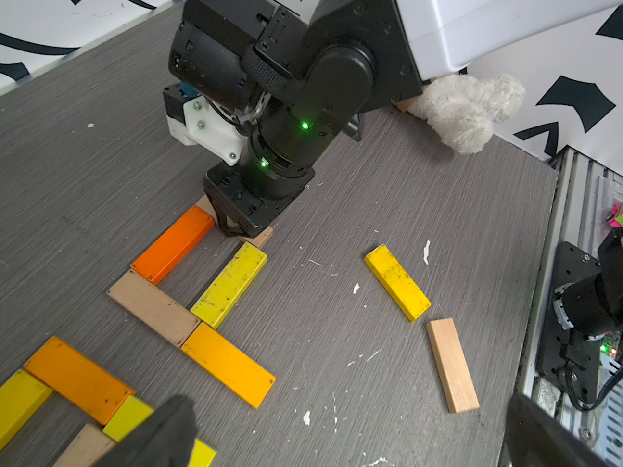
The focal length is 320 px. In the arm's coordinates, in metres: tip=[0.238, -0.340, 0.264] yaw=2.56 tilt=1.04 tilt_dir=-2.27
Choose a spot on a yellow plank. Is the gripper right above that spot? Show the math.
Yellow plank: at (402, 288)
Spot straight below the gripper: (290, 438)
Gap right in the picture ≈ 0.120 m
Gap up in the picture ≈ 0.143 m
Picture right, in the arm's axes = (cos(yaw), sin(yaw)) = (cos(2.56), sin(2.56)) = (-0.836, 0.549)
Picture up, in the arm's axes = (-sin(yaw), cos(yaw)) = (-0.549, -0.836)
Move = gap right × picture right + gap up × picture up = 0.120 × (-0.836, 0.549) + 0.143 × (-0.549, -0.836) = (-0.179, -0.054) m
Target = tip + move = (0.238, -0.340) + (-0.179, -0.054) = (0.059, -0.394) m
Distance to move = √((-0.179)² + (-0.054)²) = 0.187 m
Lined up (within 0.02 m)? 0.187 ≥ 0.02, so no
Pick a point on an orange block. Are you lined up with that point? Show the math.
Orange block: at (59, 365)
Spot straight below the gripper: (290, 438)
Gap right in the picture ≈ -0.206 m
Gap up in the picture ≈ 0.051 m
Picture right, in the arm's axes = (cos(yaw), sin(yaw)) = (cos(2.56), sin(2.56)) = (-0.836, 0.549)
Picture up, in the arm's axes = (-sin(yaw), cos(yaw)) = (-0.549, -0.836)
Move = gap right × picture right + gap up × picture up = -0.206 × (-0.836, 0.549) + 0.051 × (-0.549, -0.836) = (0.144, -0.156) m
Target = tip + move = (0.238, -0.340) + (0.144, -0.156) = (0.382, -0.496) m
Distance to move = √(0.144² + (-0.156)²) = 0.212 m
Lined up (within 0.02 m)? 0.212 ≥ 0.02, so no
